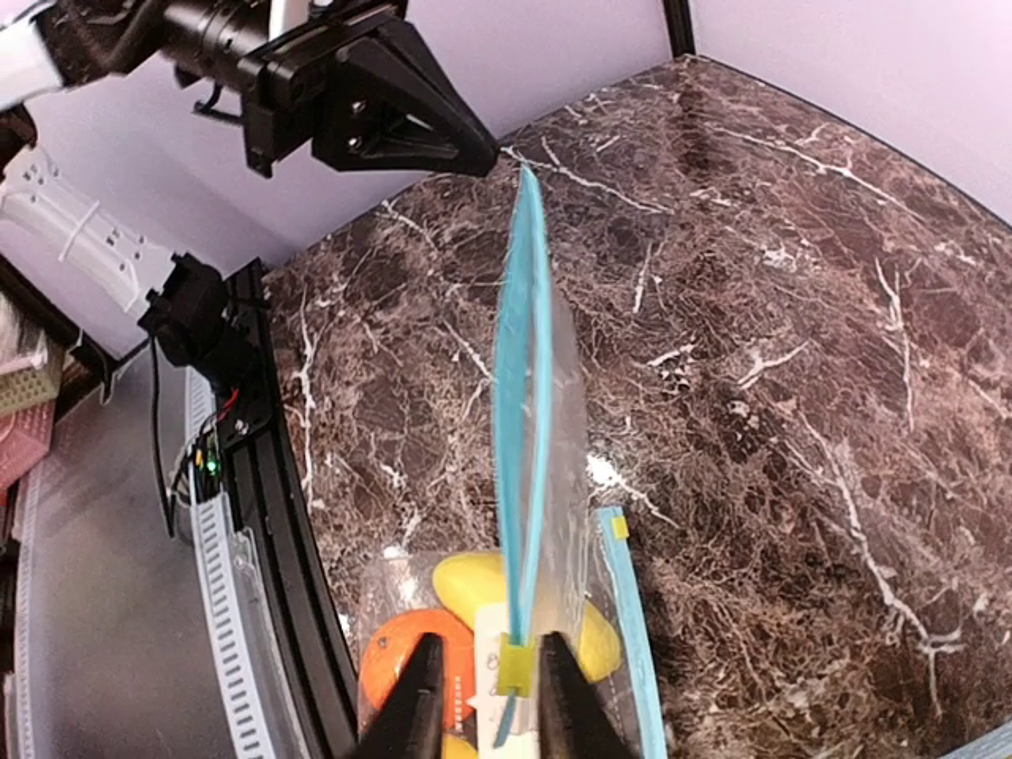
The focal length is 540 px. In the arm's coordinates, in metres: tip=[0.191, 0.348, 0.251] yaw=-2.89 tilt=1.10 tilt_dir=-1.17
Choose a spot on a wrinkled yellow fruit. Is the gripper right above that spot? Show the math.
Wrinkled yellow fruit: pixel (468, 581)
Spot straight below the gripper: (611, 698)
Offset right in the image ≈ -0.071 m
Offset up in the image ≈ 0.070 m
Image right, in the arm's axes = (cos(yaw), sin(yaw)) = (cos(-2.89), sin(-2.89)) = (-0.969, -0.249)
Image up, in the arm's axes = (-sin(yaw), cos(yaw)) = (0.249, -0.969)
Move = offset right · image right + offset up · image up = -0.071 · (-0.969, -0.249) + 0.070 · (0.249, -0.969) = (0.086, -0.050) m
Goal = tip + move = (0.191, 0.348) + (0.086, -0.050) = (0.277, 0.298) m
Length of the move = √(0.086² + (-0.050)²) = 0.099 m
Lined up (within 0.02 m)? 0.099 ≥ 0.02, so no
